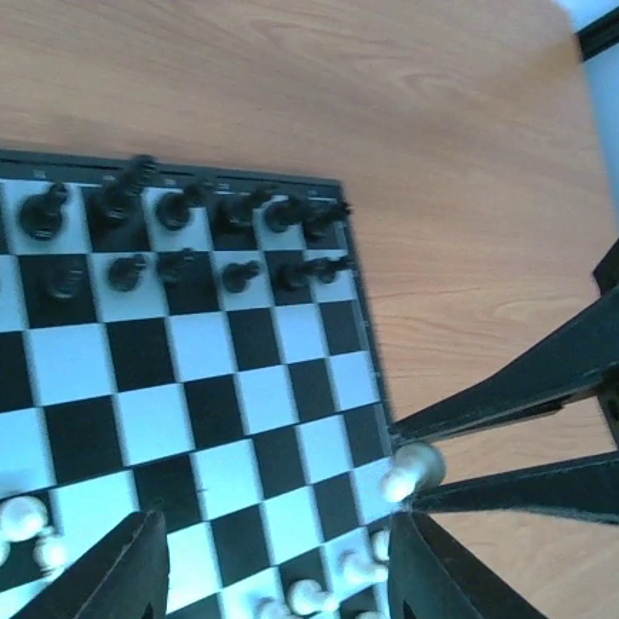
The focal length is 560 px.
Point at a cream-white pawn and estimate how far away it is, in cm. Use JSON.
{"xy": [418, 464], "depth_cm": 16.1}
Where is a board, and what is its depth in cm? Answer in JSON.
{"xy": [193, 400], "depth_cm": 26.3}
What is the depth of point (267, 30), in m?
0.365
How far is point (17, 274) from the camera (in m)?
0.226
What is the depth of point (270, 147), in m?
0.345
